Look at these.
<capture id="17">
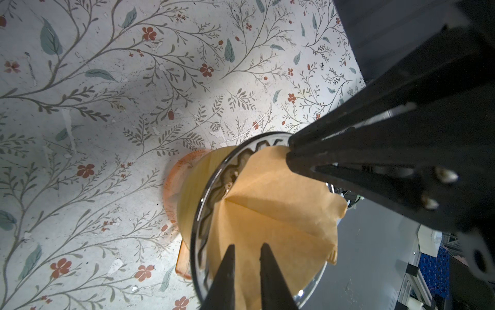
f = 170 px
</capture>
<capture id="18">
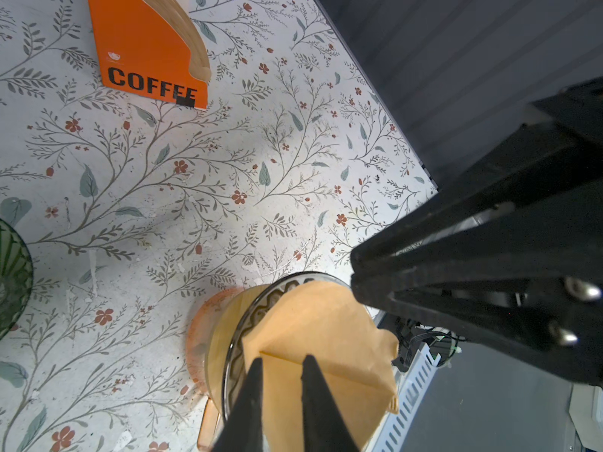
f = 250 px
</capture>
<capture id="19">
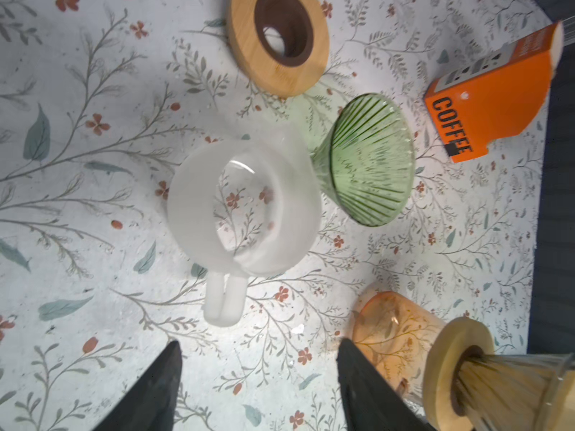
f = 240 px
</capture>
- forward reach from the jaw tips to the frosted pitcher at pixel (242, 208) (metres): 0.143
